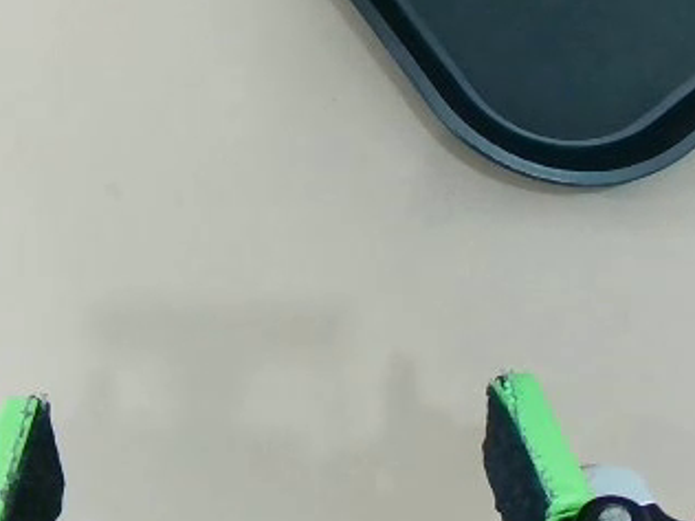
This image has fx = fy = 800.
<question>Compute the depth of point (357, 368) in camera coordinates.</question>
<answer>Approximately 24.8 cm</answer>
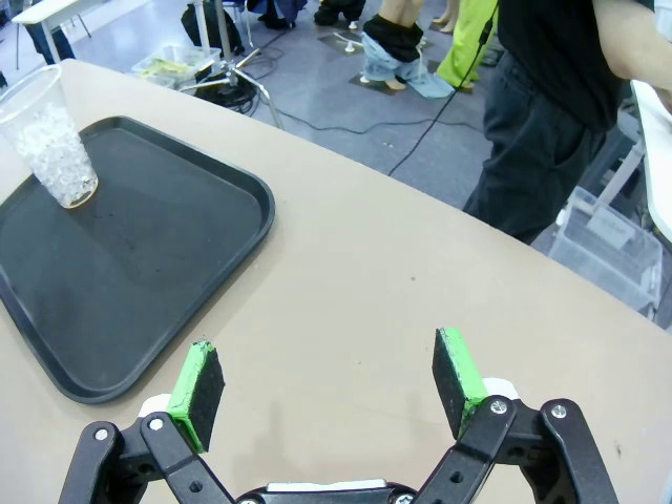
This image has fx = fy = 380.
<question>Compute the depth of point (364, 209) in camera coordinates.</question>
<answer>Approximately 36.2 cm</answer>
